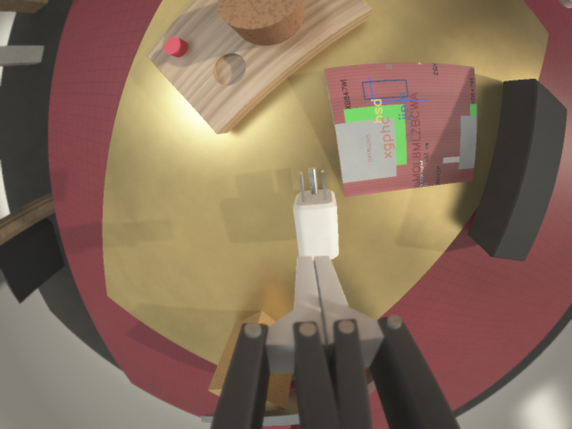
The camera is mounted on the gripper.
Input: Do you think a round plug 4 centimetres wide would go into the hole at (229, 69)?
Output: No.
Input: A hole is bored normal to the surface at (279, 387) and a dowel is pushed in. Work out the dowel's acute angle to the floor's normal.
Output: 90 degrees.
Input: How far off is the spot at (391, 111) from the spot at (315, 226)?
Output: 8 centimetres.
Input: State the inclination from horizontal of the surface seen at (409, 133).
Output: 8 degrees.
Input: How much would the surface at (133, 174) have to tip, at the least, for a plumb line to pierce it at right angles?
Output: 0 degrees.
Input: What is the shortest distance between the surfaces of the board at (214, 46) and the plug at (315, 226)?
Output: 5 centimetres.
